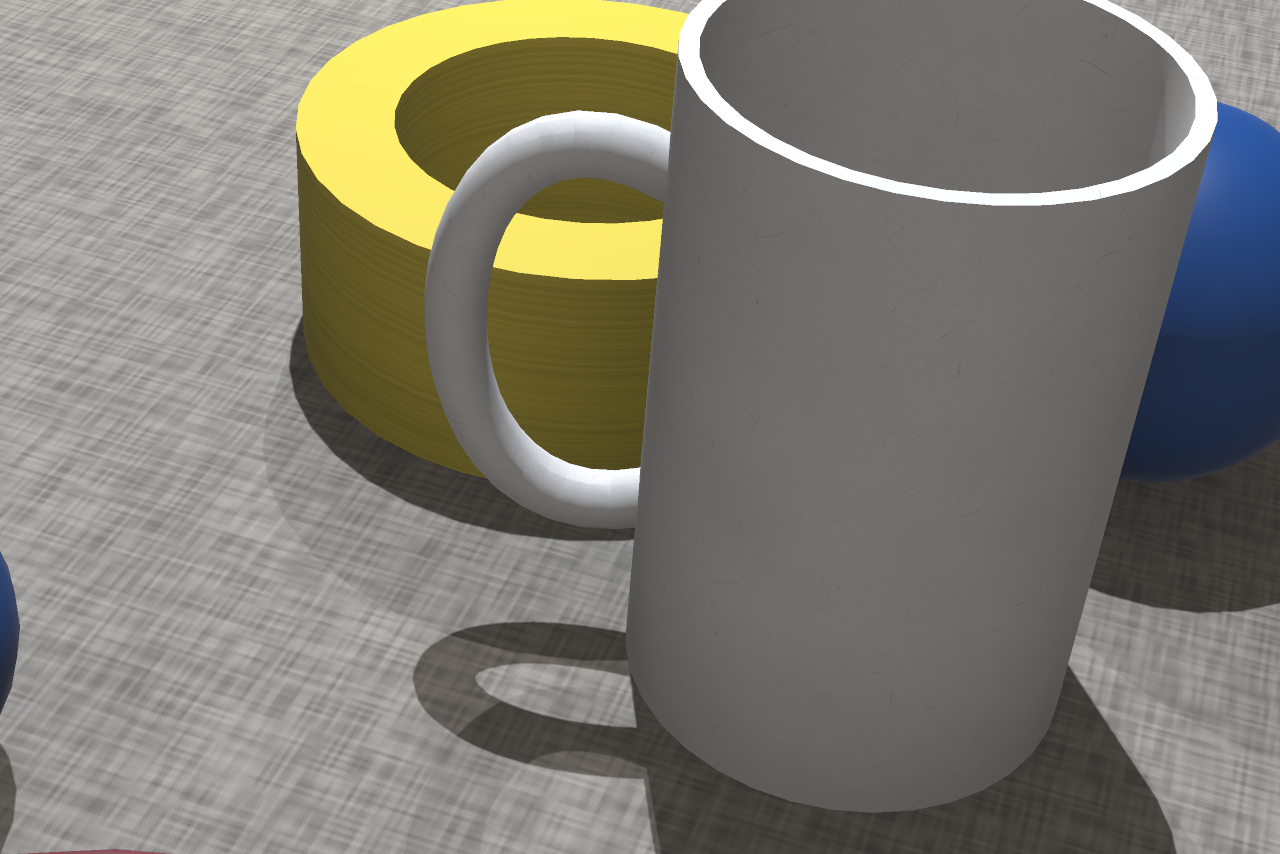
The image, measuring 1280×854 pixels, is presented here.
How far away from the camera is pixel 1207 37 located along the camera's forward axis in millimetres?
563

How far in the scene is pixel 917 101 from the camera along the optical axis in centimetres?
32.6

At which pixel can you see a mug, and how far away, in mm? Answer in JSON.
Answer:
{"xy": [862, 369], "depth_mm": 271}

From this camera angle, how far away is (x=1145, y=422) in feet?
1.18

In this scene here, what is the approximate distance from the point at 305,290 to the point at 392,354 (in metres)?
0.04

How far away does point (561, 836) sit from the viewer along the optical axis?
31.3 centimetres

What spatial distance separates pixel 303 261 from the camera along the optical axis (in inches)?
15.76

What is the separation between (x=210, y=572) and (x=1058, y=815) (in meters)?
0.15

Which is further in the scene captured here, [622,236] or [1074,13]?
[622,236]

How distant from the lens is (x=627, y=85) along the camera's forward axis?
43.4 centimetres

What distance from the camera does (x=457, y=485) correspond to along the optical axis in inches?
14.98

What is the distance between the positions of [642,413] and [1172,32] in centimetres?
26.6

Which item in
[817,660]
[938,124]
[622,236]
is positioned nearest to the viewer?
[817,660]

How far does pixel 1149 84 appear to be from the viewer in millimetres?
298

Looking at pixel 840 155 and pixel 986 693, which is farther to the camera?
pixel 840 155

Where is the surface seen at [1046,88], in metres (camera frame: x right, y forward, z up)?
(0.064, 0.316, 0.054)

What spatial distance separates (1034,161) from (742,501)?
0.258 ft

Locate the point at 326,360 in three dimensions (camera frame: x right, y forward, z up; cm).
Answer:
(-6.2, 39.7, 1.3)
